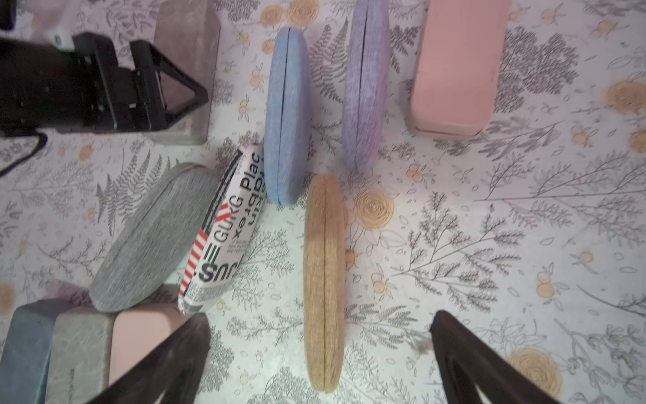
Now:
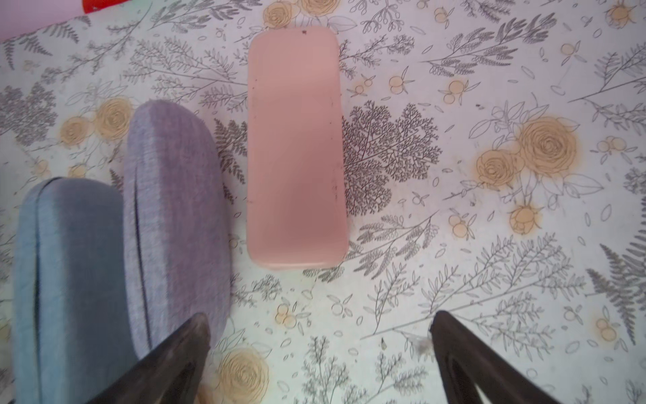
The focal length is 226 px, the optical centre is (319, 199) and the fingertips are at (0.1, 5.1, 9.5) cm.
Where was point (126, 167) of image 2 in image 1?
[357, 19]
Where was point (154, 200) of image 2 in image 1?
[376, 41]
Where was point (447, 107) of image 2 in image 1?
[592, 41]
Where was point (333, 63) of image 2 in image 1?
out of view
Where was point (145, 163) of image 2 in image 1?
[373, 16]
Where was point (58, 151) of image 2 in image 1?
[257, 28]
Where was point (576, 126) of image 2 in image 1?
out of view
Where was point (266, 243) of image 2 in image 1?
[425, 103]
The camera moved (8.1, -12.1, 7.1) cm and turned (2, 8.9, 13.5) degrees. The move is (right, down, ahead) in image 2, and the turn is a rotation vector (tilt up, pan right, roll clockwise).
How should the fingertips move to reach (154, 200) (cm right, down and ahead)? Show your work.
In image 1: (376, 41)
Lens distortion: small
Corrected for the turn = (376, 41) rotated by (-2, -8.9, -13.5) degrees = (303, 50)
Disparity in y = 50 - 200 = -150 px
Pixels from centre = 50 - 199 = -149 px
Depth = (focal length · move down - pixels from centre · move ahead) / disparity = (226 · (-12.1) - (-149) · 7.1) / (-150) = (-2734.6 - (-1057.9)) / (-150) = -1676.7 / (-150) = 11.2 cm
Right of the camera = (x - centre x) · depth / focal length = (154 - 319) · 11.2 / 226 = -8.2 cm
Down from the camera = (y - centre y) · depth / focal length = (200 - 199) · 11.2 / 226 = 0.0 cm
From the fingertips = (right, down, depth) - fingertips = (-8.2, 0.0, 11.2) - (0.1, 5.1, 9.5) = (-8.3, -5.1, 1.7) cm
Would closing now pinch that exact spot? no
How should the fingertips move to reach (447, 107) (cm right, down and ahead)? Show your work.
In image 1: (592, 41)
Lens distortion: small
Corrected for the turn = (592, 41) rotated by (-2, -8.9, -13.5) degrees = (480, 27)
Disparity in y = 27 - 107 = -80 px
Pixels from centre = 27 - 199 = -172 px
Depth = (focal length · move down - pixels from centre · move ahead) / disparity = (226 · (-12.1) - (-172) · 7.1) / (-80) = (-2734.6 - (-1221.2)) / (-80) = -1513.4 / (-80) = 18.9 cm
Right of the camera ≈ 10.7 cm
Down from the camera ≈ -7.2 cm
From the fingertips = (right, down, depth) - fingertips = (10.7, -7.2, 18.9) - (0.1, 5.1, 9.5) = (10.6, -12.3, 9.4) cm
Would closing now pinch that exact spot? no
